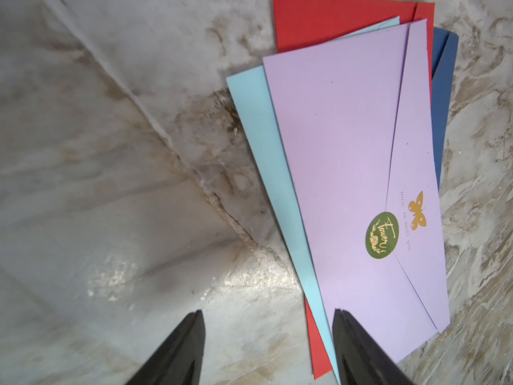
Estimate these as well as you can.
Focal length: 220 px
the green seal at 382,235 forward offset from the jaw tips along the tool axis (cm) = 6.6
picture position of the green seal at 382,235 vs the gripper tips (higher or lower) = higher
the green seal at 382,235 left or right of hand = right
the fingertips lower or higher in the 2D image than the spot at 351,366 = higher
